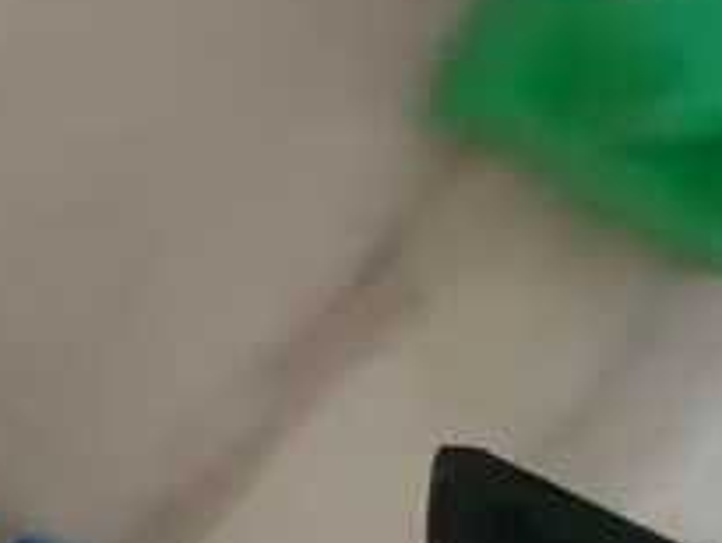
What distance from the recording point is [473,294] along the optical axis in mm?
196

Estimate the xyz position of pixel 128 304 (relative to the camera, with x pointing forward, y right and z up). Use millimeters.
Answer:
(164, -34, -5)

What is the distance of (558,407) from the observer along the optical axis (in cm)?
20.7

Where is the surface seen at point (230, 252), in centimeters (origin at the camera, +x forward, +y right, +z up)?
(17.2, -2.0, 0.3)

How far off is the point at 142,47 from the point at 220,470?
0.211 feet

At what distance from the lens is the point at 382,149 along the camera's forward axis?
7.25 inches

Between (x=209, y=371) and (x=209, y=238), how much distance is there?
20 millimetres

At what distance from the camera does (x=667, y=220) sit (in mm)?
195

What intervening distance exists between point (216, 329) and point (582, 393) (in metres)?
0.070

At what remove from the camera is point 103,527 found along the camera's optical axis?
0.165m

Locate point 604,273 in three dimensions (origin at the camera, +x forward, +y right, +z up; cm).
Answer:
(20.9, 3.9, 0.0)

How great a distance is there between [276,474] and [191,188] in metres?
0.047

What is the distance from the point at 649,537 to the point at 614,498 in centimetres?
12.9

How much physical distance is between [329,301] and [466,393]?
0.101 feet

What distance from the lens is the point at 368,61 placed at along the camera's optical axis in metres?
0.181

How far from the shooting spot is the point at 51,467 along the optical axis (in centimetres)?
16.0

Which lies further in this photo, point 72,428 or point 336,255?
point 336,255

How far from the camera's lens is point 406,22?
0.604 ft

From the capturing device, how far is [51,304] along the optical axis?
0.518 feet
